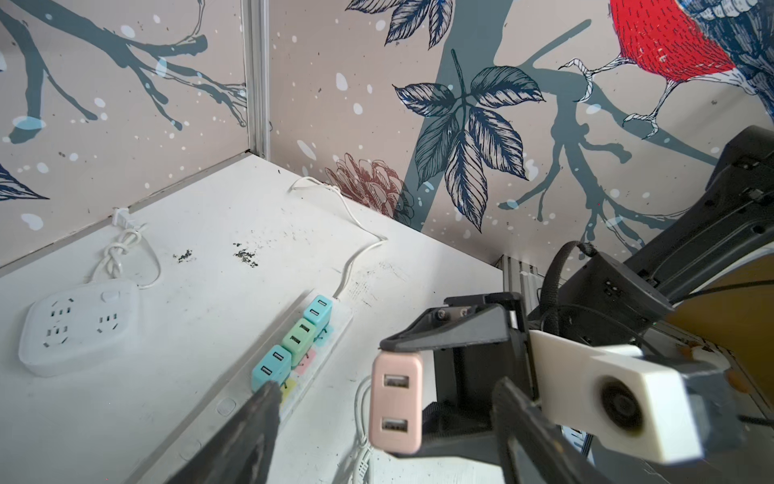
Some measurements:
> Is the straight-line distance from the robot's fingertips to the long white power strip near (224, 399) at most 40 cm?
Yes.
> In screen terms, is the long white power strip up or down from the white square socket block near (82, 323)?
Down.
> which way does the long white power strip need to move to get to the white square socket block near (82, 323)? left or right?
Left.
